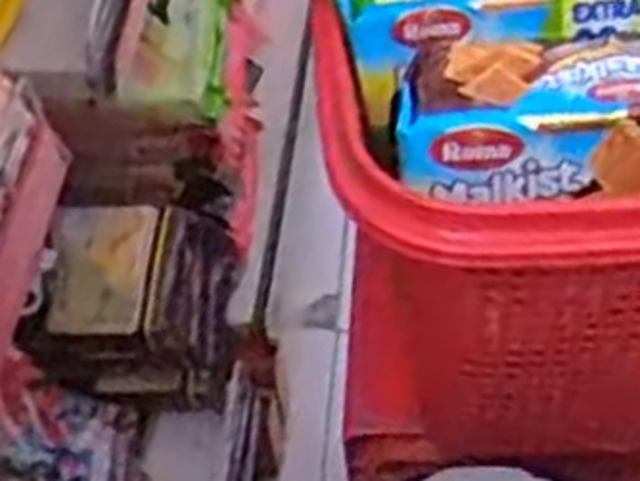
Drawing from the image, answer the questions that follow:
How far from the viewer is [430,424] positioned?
0.647 meters

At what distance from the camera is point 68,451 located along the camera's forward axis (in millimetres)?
914

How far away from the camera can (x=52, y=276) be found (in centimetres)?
96.1

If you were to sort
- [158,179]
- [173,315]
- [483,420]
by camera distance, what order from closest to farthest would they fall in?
[483,420], [173,315], [158,179]

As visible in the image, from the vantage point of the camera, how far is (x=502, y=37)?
0.512 m

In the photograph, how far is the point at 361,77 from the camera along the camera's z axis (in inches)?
20.67

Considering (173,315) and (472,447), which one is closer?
(472,447)

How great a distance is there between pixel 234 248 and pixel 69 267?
0.163 metres

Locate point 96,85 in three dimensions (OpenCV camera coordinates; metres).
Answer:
(-0.156, -0.109, 0.892)

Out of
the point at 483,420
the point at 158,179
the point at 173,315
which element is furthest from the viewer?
the point at 158,179

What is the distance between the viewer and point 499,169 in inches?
18.61

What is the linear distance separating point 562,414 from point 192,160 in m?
0.477

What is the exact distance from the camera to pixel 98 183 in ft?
3.466

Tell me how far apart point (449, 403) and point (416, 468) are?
0.048 meters

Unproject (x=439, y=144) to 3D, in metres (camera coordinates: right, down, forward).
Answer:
(0.045, -0.036, 0.468)

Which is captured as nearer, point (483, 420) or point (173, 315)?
point (483, 420)

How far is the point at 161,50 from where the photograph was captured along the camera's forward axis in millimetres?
1018

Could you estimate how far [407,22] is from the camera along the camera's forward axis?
0.516 meters

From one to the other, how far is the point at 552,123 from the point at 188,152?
1.940ft

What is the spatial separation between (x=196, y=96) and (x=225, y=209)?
12.3cm

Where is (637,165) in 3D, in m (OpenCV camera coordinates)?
(0.120, -0.028, 0.468)
